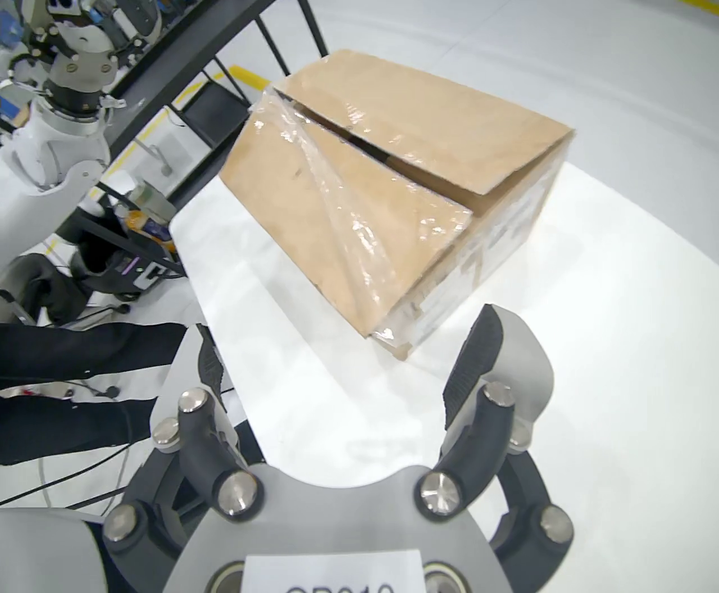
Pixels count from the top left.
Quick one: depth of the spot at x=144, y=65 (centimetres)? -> 68.9 centimetres
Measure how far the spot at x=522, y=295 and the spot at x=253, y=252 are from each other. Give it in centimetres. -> 44.6 centimetres
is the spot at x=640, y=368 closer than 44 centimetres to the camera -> yes
